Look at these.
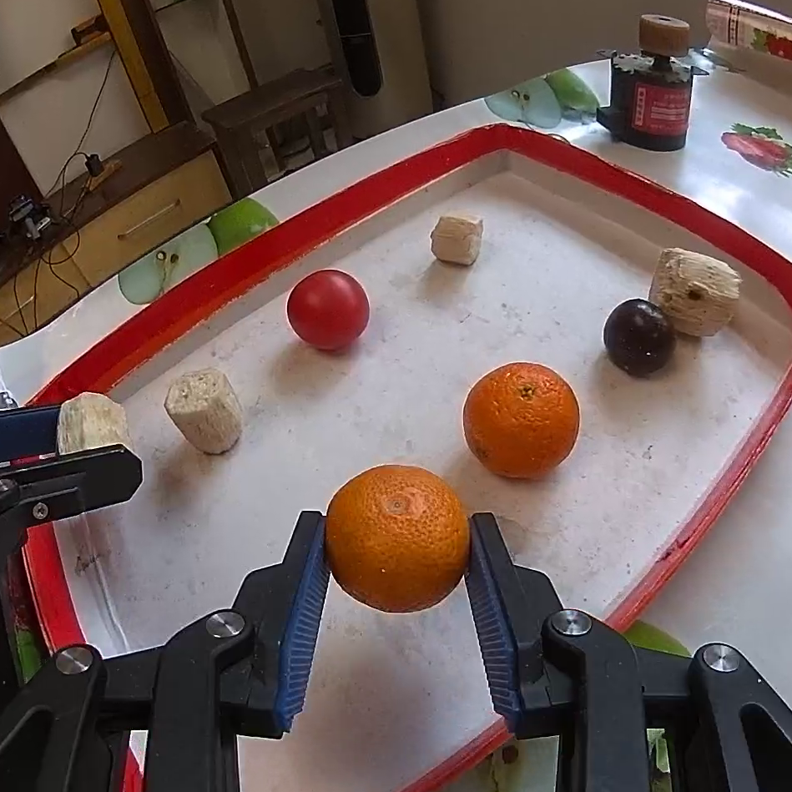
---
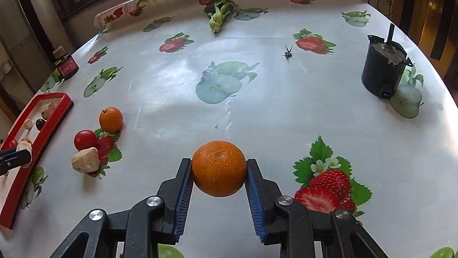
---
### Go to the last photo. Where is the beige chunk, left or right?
left

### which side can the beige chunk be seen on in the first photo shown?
right

